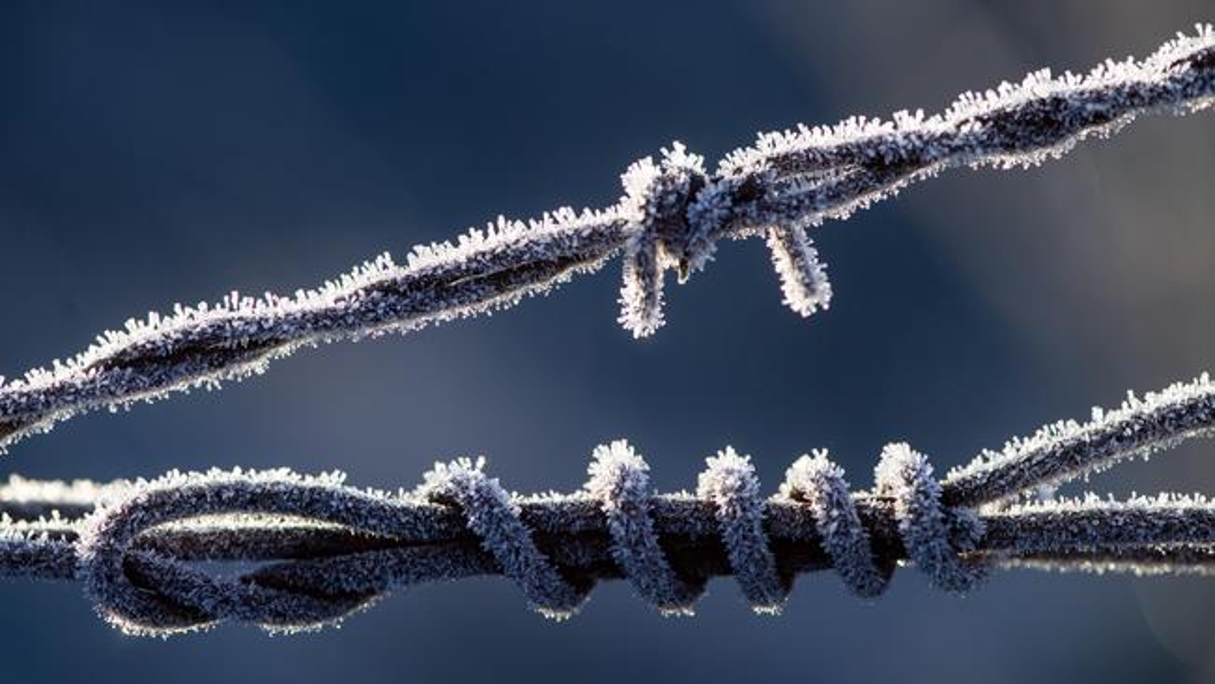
Query: Please check if the wire knot at <501, 539>'s width goes beyond 3.9 centimeters. Answer in JSON.
Result: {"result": false}
